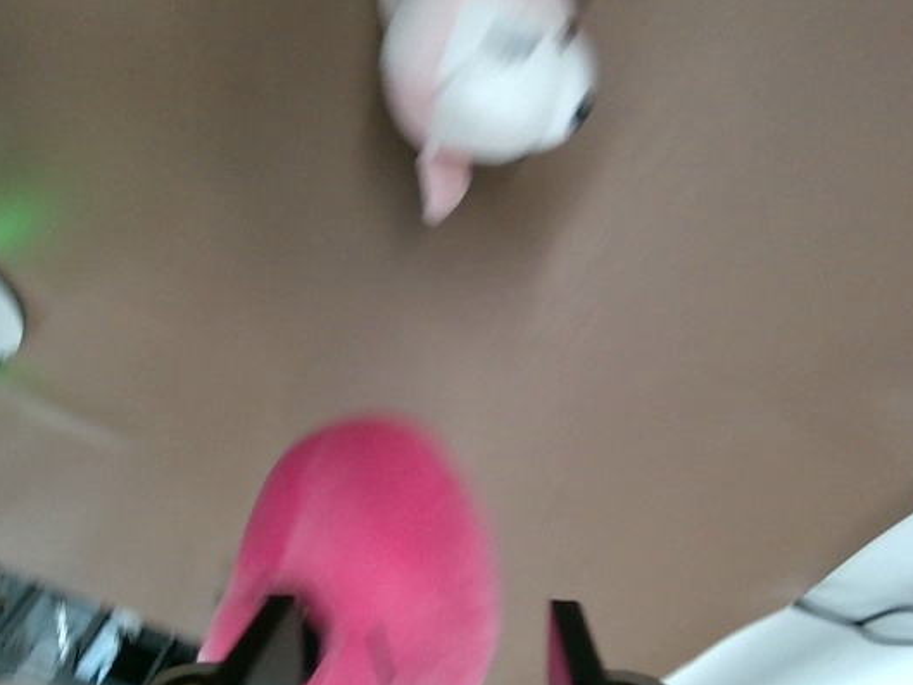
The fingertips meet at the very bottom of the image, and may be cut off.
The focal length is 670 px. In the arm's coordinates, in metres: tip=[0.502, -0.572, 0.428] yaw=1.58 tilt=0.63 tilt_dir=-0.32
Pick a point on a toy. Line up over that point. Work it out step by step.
Toy: pixel (382, 563)
Spot straight below the gripper: (434, 615)
Error right in the picture ≈ -0.015 m
Error up in the picture ≈ 0.010 m
Picture right, in the arm's axes = (cos(yaw), sin(yaw)) = (cos(1.58), sin(1.58)) = (-0.009, 1.000)
Picture up, in the arm's axes = (-sin(yaw), cos(yaw)) = (-1.000, -0.009)
Move = error right × picture right + error up × picture up = -0.015 × (-0.009, 1.000) + 0.010 × (-1.000, -0.009) = (-0.010, -0.015) m
Target = tip + move = (0.502, -0.572) + (-0.010, -0.015) = (0.492, -0.587) m
Distance to move = √((-0.010)² + (-0.015)²) = 0.018 m
Lined up to begin with (within 0.02 m)? 0.018 < 0.02, so yes
